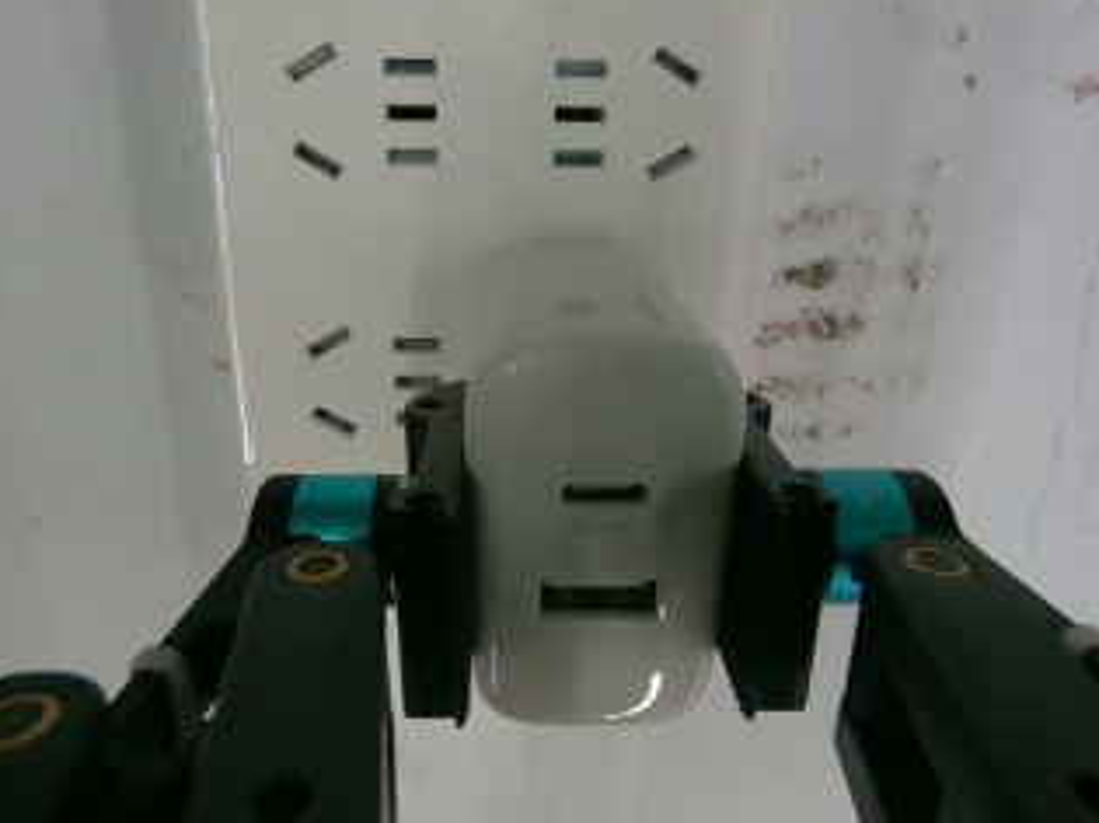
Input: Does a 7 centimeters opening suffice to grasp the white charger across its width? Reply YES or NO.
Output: YES.
